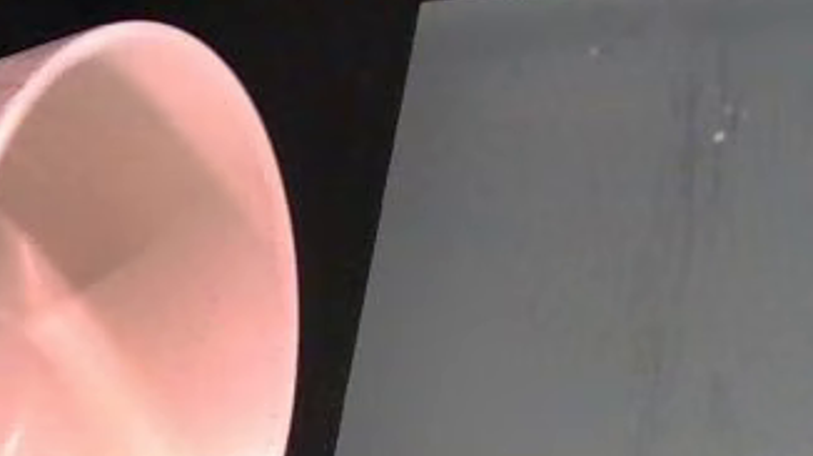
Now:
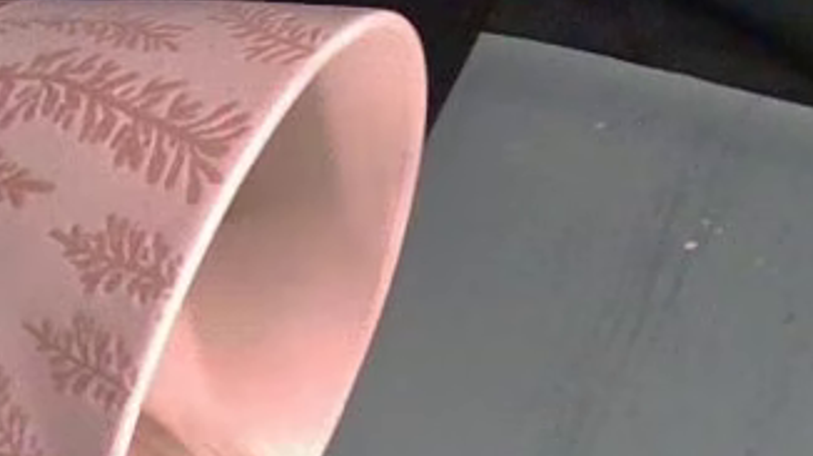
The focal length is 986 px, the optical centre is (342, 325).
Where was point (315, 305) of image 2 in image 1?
[231, 314]
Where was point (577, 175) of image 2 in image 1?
[584, 106]
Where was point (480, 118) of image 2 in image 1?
[473, 82]
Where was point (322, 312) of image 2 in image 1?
[240, 319]
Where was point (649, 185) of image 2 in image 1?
[659, 92]
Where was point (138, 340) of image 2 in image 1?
out of view
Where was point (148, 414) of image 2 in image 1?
out of view
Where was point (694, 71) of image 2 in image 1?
out of view
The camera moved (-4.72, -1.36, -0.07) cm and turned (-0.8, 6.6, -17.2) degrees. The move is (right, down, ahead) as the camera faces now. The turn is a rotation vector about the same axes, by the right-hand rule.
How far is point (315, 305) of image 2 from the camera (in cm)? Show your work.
Same point in image 1: (231, 314)
Lens distortion: small
Without the rotation = (231, 314) rotated by (0.8, -6.6, 17.2) degrees = (126, 250)
Disparity in x = 126 − 315 = -189 px
Pixels from centre = 126 − 342 = -216 px
Depth = (focal length × move right − pixels from centre × move ahead) / disparity = (986 × (-4.72) − (-216) × (-0.07)) / (-189) = (-4653.92 − 15.12) / (-189) = -4669.04 / (-189) = 24.7 cm
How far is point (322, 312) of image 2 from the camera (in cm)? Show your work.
Same point in image 1: (240, 319)
Lens distortion: small
Without the rotation = (240, 319) rotated by (0.8, -6.6, 17.2) degrees = (134, 258)
Disparity in x = 134 − 322 = -188 px
Pixels from centre = 134 − 342 = -208 px
Depth = (focal length × move right − pixels from centre × move ahead) / disparity = (986 × (-4.72) − (-208) × (-0.07)) / (-188) = (-4653.92 − 14.56) / (-188) = -4668.48 / (-188) = 24.8 cm
